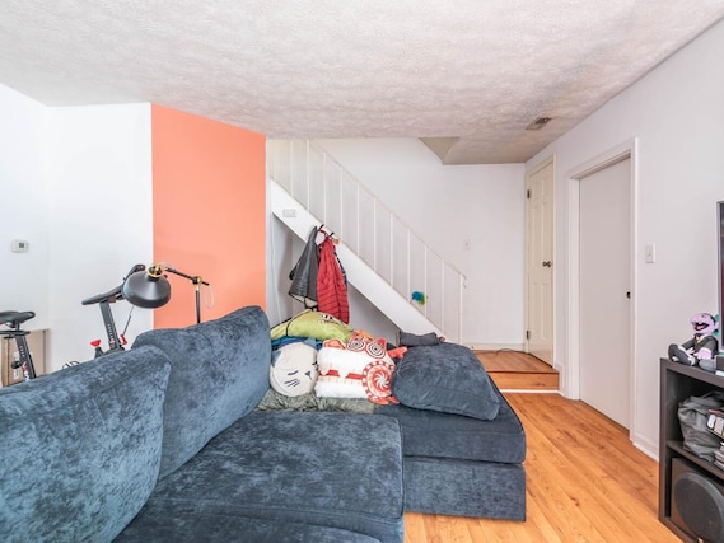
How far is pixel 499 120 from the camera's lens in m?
2.89

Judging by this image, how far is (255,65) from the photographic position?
212cm

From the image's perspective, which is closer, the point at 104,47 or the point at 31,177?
the point at 104,47

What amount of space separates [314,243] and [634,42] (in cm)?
287

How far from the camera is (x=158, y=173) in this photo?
2.66 metres

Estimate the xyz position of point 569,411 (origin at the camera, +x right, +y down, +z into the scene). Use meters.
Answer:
(1.74, 1.17, 2.83)

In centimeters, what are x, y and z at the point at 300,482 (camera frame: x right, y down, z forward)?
(-20, 70, 112)

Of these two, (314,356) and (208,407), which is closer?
(208,407)

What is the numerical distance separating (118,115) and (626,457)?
171 inches

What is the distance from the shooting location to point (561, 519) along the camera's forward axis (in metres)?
1.61

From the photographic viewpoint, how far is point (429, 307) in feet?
14.6

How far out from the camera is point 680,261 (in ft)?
6.46

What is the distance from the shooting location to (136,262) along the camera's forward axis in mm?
2659

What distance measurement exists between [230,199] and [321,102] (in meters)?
1.25

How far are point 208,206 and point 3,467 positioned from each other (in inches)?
102

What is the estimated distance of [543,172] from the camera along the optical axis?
3.73 meters

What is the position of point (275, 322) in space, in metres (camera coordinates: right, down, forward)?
(-1.07, 0.63, 4.20)

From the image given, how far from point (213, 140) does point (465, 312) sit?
344 cm

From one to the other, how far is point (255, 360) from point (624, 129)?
9.61 feet

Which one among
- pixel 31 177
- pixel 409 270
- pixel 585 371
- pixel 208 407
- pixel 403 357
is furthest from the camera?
pixel 409 270

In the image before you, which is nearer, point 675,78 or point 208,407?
point 208,407

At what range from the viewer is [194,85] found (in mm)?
2384

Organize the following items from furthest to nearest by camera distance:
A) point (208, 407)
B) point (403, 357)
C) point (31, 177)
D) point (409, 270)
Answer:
point (409, 270) > point (31, 177) > point (403, 357) > point (208, 407)
